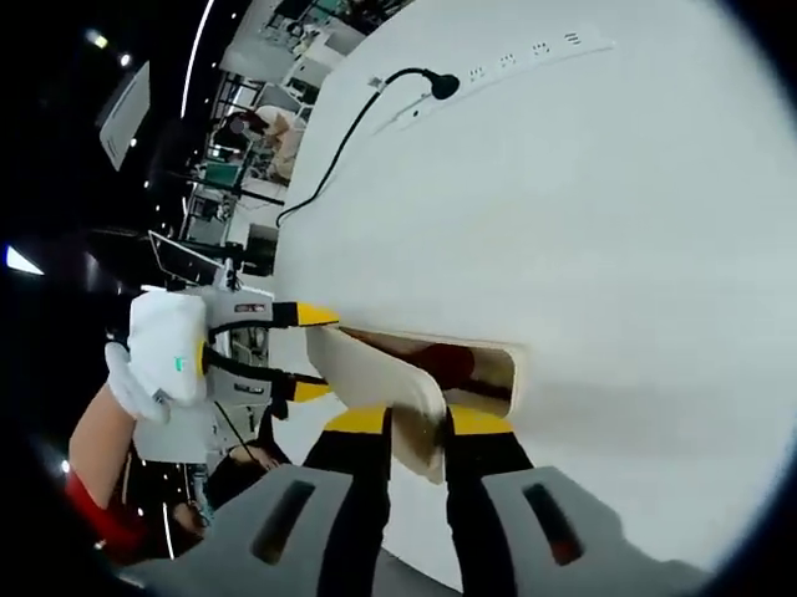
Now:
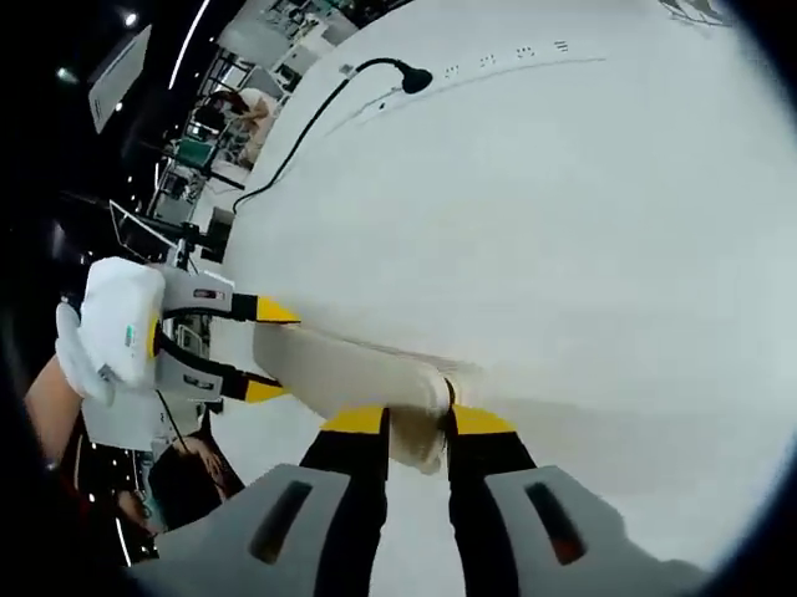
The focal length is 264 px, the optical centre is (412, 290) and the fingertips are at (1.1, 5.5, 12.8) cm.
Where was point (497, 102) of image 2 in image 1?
[524, 102]
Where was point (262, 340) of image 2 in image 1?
[312, 342]
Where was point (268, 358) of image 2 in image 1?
[317, 359]
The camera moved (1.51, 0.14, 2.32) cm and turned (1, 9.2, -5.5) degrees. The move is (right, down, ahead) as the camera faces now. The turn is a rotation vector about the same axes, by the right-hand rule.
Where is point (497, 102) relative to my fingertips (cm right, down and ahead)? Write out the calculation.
Match in image 1: (524, 102)
Lens distortion: too large to triangulate
Depth ≈ 17.5 cm
Right of the camera ≈ 7.3 cm
Down from the camera ≈ -16.1 cm
Offset = (right, down, depth) − fingertips = (7.3, -16.1, 17.5) − (1.1, 5.5, 12.8) = (6.2, -21.6, 4.7) cm
Between the fingers? no
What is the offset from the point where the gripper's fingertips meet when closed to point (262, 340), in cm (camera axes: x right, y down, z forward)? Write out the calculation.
Match in image 1: (312, 342)
Lens distortion: too large to triangulate
Depth ≈ 23.7 cm
Right of the camera ≈ -15.5 cm
Down from the camera ≈ 5.2 cm
Offset = (right, down, depth) − fingertips = (-15.5, 5.2, 23.7) − (1.1, 5.5, 12.8) = (-16.6, -0.3, 10.9) cm
Between the fingers? no
